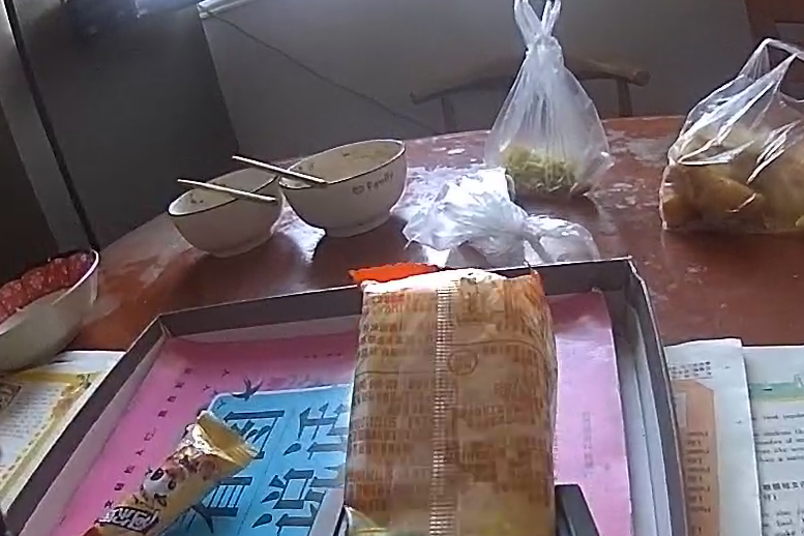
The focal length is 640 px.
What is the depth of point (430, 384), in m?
0.123
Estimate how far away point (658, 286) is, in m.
0.383
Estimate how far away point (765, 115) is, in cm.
38.6
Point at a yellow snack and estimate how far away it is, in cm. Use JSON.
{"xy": [153, 506], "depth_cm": 25.1}
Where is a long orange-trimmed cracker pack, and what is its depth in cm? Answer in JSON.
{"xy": [452, 443], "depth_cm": 11.5}
